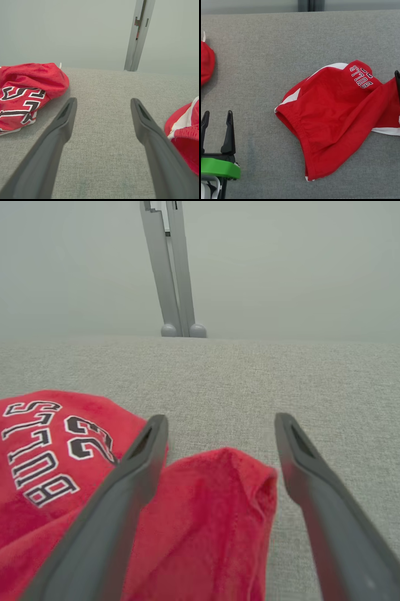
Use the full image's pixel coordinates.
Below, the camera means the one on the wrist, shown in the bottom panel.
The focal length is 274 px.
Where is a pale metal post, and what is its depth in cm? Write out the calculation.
Pixel: (182, 271)
Edges: (153, 273), (188, 266)
Size in the image = √((188 - 153)² + (273 - 266)²) = 36 px
Physical size ≈ 7.7 cm
Depth = focal length × physical size / size in the image = 274 × 7.7 / 36 = 58.6 cm
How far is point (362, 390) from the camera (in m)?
0.239
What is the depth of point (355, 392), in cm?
23.8
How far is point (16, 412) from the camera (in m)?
0.138
